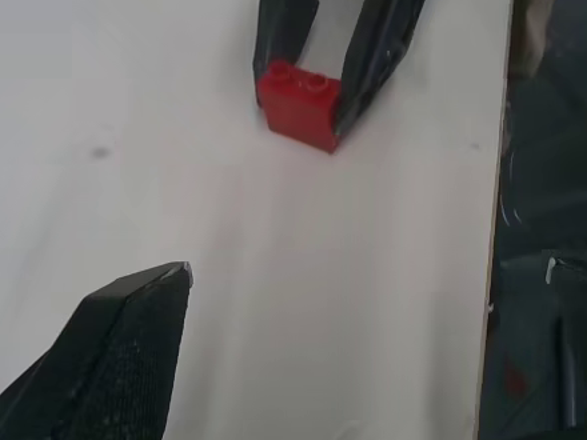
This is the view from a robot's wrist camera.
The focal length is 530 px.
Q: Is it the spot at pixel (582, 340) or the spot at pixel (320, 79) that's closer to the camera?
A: The spot at pixel (582, 340)
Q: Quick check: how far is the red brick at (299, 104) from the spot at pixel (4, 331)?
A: About 14.1 cm
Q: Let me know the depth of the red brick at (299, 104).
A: About 21.3 cm
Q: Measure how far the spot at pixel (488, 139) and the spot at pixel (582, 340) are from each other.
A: About 15.5 cm
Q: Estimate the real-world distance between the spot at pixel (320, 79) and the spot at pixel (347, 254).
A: About 7.0 cm
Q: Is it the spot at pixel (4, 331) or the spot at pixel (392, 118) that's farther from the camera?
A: The spot at pixel (392, 118)
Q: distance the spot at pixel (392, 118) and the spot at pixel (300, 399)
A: About 12.6 cm
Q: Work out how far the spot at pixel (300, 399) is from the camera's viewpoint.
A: About 18.3 cm
